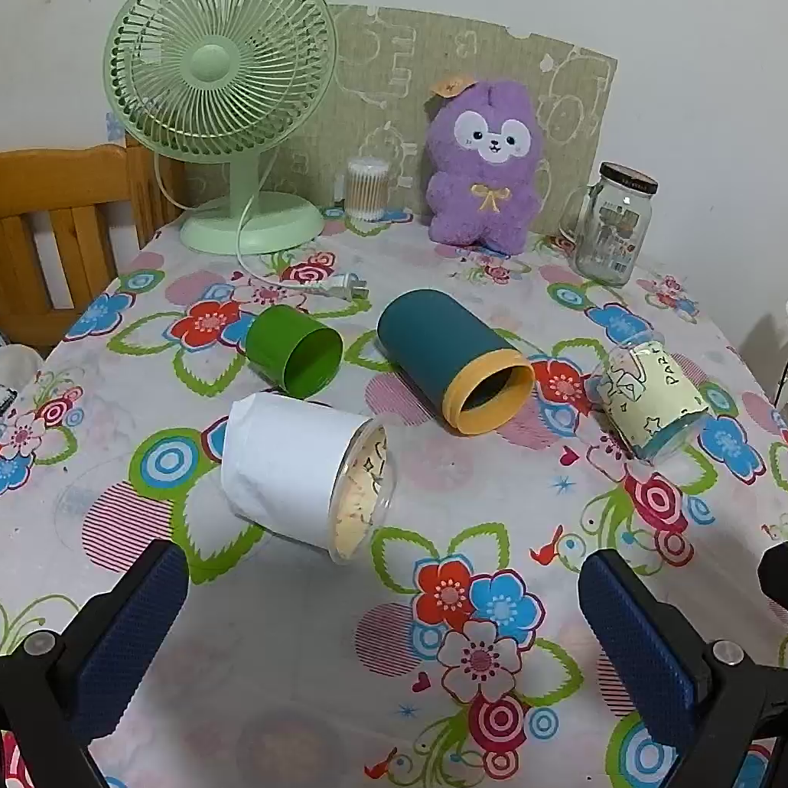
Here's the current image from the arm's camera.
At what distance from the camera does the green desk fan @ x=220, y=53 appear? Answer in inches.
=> About 11.6 in.
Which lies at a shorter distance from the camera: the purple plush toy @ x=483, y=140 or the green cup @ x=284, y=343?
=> The green cup.
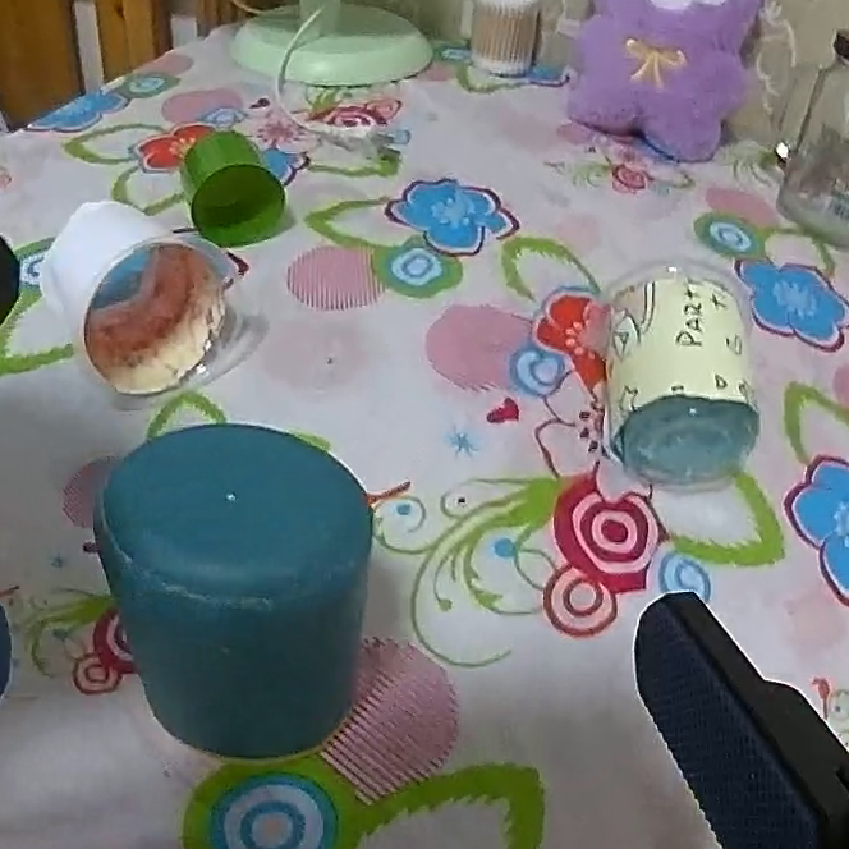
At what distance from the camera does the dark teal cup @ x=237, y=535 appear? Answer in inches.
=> About 6.5 in.
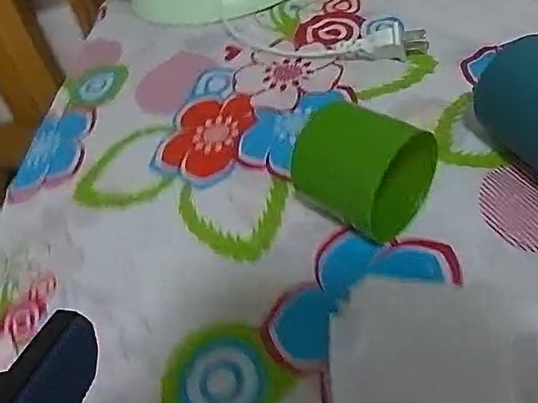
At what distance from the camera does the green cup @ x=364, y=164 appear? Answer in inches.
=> About 8.6 in.
